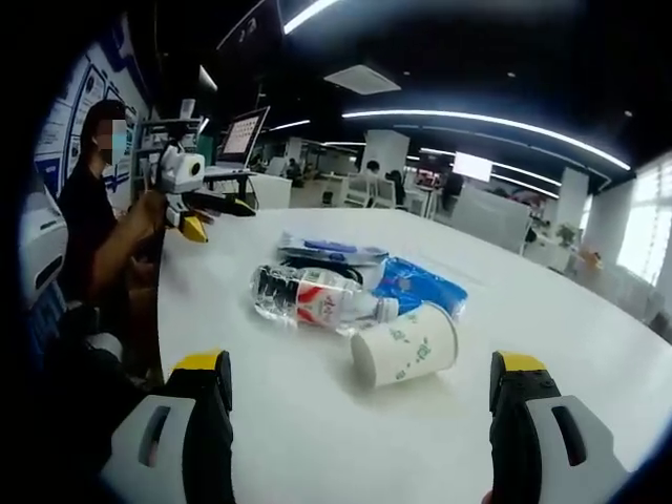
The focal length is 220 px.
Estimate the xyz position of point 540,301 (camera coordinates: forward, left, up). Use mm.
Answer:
(410, -460, -115)

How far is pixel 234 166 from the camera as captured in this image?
687 mm

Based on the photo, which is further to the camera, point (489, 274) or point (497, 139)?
point (497, 139)

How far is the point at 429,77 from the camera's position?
239.6 centimetres

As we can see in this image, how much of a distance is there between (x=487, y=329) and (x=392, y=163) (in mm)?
4976

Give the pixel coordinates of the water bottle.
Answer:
[315, 297]

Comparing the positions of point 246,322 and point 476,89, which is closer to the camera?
point 246,322

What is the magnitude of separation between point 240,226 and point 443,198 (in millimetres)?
2583

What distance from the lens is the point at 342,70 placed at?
2.457 meters

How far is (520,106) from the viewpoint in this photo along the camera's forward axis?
2.104m

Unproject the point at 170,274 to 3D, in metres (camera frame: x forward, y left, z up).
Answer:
(0.269, 0.304, -0.030)

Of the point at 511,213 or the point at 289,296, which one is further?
the point at 511,213

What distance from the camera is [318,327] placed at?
253 millimetres

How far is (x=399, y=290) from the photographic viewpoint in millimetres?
298

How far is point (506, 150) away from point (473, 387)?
5556mm

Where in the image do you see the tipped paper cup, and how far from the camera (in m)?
(404, 343), 0.170 m

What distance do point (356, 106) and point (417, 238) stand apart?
4.819m

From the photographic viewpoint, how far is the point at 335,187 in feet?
15.488

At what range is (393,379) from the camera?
165 mm
